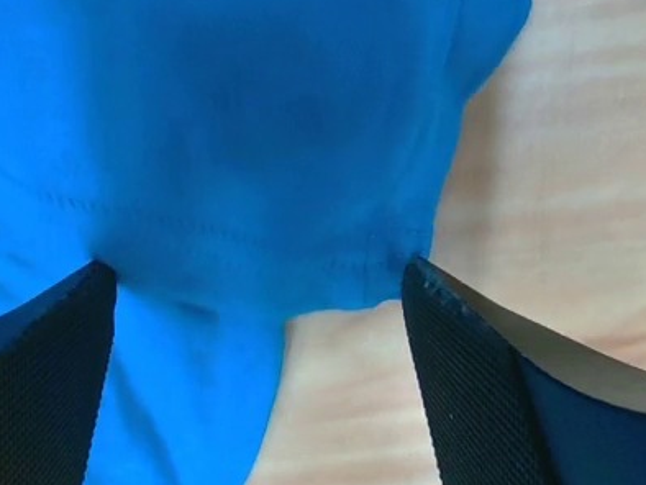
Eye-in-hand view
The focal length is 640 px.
Find how much deeper the point at (12, 105) is than the point at (574, 482) in this image. Round it.
5cm.
Between the point at (272, 377) and the point at (263, 130), which is further from where the shot was taken?
The point at (272, 377).
What's the camera's distance to the point at (636, 258)? Round it.
15cm.
What is the distance between the camera and the point at (589, 79)? Round it.
13cm.
Depth to the point at (445, 149), please. Round it.
13cm.
